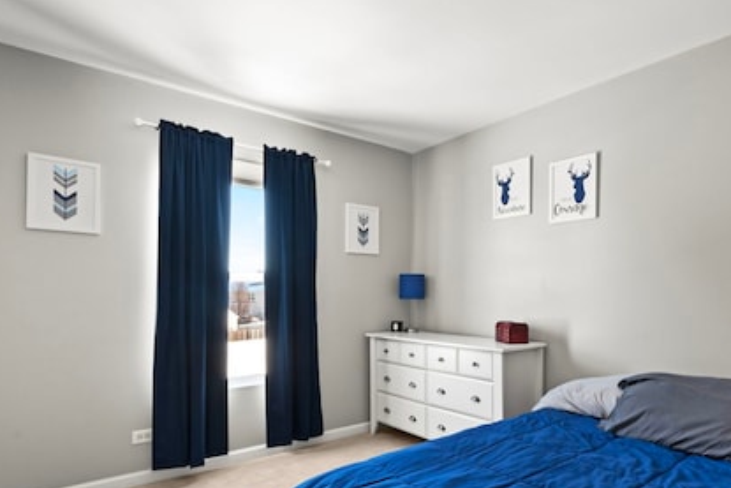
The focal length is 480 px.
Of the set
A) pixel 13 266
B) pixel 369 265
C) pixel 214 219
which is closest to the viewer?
pixel 13 266

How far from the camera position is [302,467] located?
323 centimetres

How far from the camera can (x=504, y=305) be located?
3568 millimetres

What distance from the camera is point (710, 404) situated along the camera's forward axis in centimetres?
188

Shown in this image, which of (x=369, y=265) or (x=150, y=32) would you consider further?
(x=369, y=265)

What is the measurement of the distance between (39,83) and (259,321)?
192cm

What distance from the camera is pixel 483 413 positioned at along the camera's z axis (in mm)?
3016

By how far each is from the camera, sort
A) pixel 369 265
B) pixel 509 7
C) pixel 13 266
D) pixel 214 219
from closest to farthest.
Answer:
pixel 509 7 < pixel 13 266 < pixel 214 219 < pixel 369 265

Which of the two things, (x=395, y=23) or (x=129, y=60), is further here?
(x=129, y=60)

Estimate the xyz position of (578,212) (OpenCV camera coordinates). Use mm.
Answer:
(1426, -202, 3105)

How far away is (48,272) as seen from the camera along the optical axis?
114 inches

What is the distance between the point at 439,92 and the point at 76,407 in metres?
2.99

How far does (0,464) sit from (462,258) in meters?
3.25

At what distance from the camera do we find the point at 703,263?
96.6 inches

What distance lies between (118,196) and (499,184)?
2598 millimetres

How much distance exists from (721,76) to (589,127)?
2.50 feet

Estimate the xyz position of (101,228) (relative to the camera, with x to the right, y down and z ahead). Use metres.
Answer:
(-1.56, -0.07, 3.07)

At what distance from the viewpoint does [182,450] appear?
10.1 ft

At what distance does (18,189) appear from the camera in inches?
113

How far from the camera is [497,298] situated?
11.9 feet

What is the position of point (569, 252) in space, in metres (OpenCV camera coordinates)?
(1.39, 0.07, 3.14)

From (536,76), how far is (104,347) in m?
3.14
